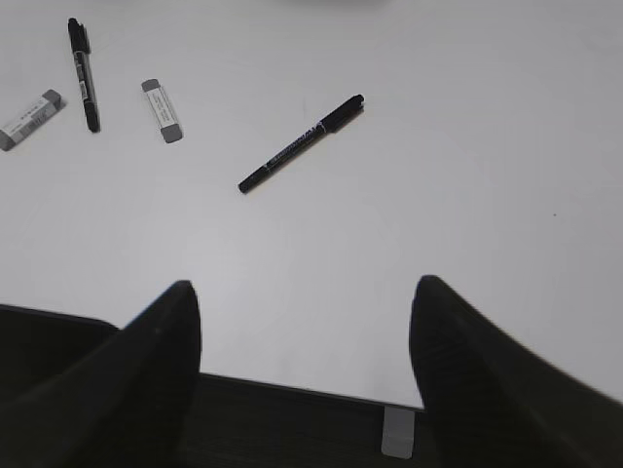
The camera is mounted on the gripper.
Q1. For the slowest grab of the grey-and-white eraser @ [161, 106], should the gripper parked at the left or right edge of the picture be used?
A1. Right.

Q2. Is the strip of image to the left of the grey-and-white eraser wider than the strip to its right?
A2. No.

